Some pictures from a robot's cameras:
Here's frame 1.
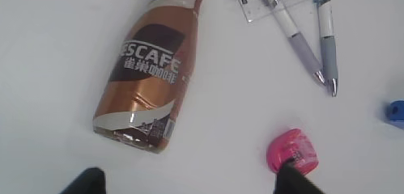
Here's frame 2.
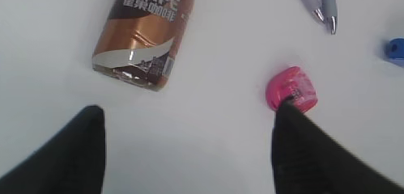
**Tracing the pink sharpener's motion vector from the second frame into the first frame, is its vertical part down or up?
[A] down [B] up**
A

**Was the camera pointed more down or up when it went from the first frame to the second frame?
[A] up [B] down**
B

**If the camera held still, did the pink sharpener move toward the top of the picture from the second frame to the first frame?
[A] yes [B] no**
B

